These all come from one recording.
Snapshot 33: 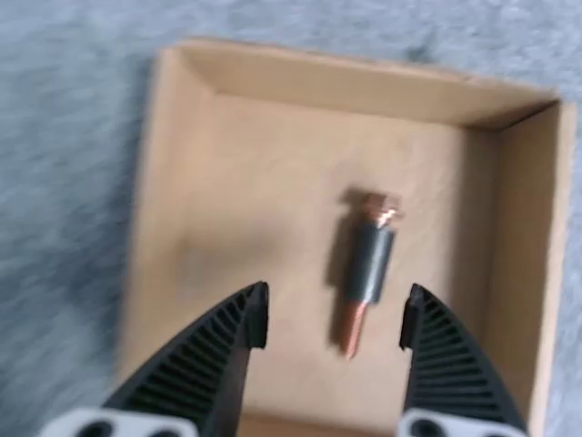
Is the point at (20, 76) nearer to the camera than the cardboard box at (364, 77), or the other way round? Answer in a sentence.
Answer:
In the comparison between the cardboard box at (364, 77) and the point at (20, 76), the closer to the camera is the cardboard box at (364, 77).
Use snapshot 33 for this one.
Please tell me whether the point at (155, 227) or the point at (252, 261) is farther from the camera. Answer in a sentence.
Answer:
As for the point at (155, 227) and the point at (252, 261), the farther away is the point at (252, 261).
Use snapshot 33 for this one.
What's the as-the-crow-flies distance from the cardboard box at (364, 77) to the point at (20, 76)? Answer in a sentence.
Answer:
distance from the cardboard box at (364, 77) to the point at (20, 76) is roughly 6.6 inches
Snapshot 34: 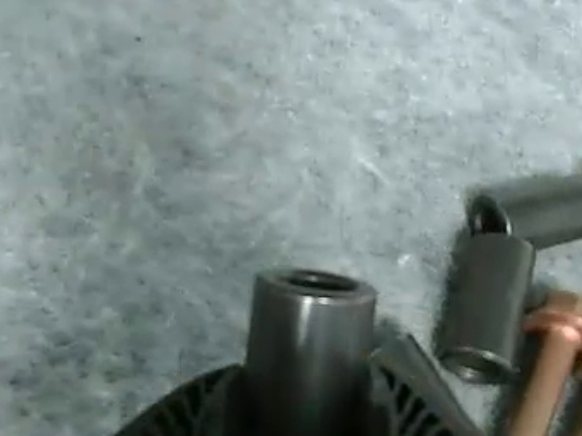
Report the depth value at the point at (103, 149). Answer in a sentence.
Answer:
From the look of it, the point at (103, 149) is 7.8 inches from the camera.
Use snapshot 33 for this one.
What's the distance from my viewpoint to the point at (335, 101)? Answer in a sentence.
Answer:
The range from the camera to the point at (335, 101) is 7.3 inches.
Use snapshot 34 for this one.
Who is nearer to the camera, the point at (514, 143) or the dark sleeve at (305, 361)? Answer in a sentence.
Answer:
When the point at (514, 143) and the dark sleeve at (305, 361) are compared by distance to the camera, the closer is the dark sleeve at (305, 361).
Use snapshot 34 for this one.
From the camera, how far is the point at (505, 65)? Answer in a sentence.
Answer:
The camera is separated from the point at (505, 65) by 9.6 inches.
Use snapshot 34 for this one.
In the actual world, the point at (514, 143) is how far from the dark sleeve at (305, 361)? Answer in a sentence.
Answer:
The straight-line distance between the point at (514, 143) and the dark sleeve at (305, 361) is 5.5 inches.
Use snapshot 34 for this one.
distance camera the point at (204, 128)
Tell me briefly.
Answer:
The depth of the point at (204, 128) is 8.2 inches.
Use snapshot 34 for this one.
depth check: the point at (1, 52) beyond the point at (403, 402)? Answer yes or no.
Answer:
yes
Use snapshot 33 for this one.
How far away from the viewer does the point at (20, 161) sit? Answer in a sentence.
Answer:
From where the picture was taken, the point at (20, 161) is about 7.7 inches away.
